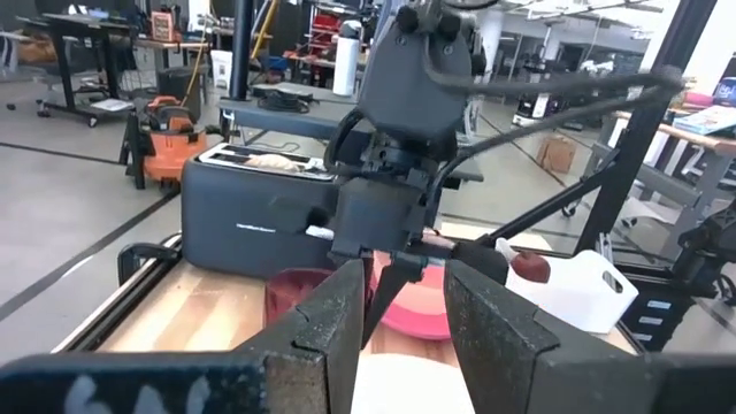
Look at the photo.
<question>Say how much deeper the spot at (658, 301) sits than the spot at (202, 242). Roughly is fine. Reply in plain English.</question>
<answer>Around 18 centimeters deeper.</answer>
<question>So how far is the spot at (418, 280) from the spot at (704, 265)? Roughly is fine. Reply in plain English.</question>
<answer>Best guess: 76 centimeters.</answer>
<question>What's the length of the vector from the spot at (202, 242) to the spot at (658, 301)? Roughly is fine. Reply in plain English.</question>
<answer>About 85 centimeters.</answer>
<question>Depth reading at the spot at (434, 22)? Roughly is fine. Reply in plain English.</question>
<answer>Roughly 20 centimeters.</answer>
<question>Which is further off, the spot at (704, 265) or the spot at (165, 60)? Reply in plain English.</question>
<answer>Looks like the spot at (165, 60).</answer>
